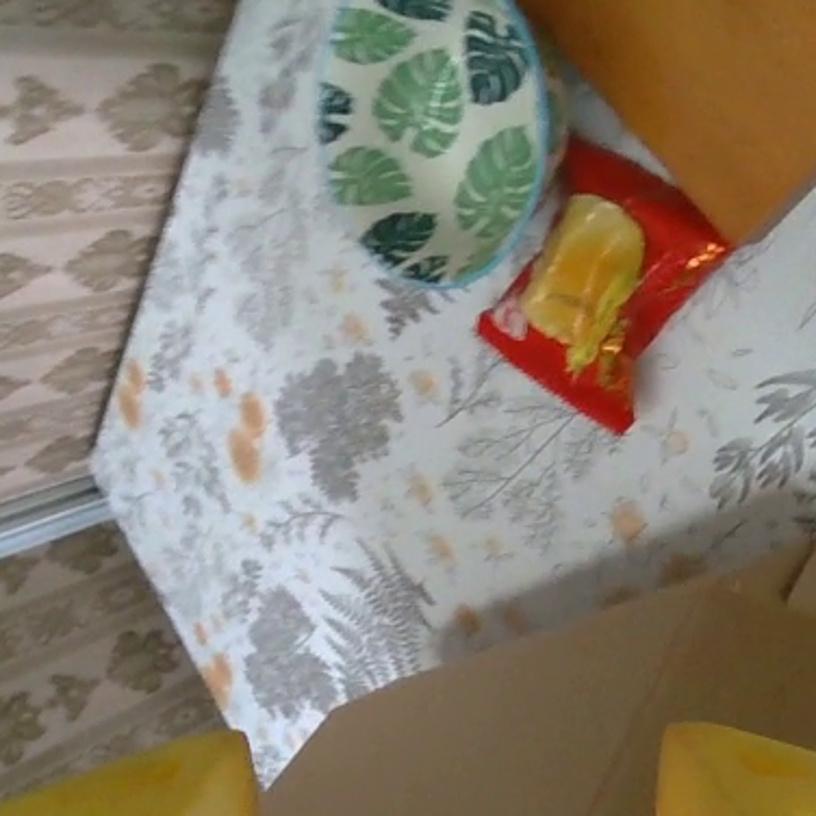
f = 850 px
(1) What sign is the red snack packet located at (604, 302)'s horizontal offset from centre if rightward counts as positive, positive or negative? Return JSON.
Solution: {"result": "positive"}
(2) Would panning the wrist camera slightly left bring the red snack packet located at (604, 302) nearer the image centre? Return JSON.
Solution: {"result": "no"}
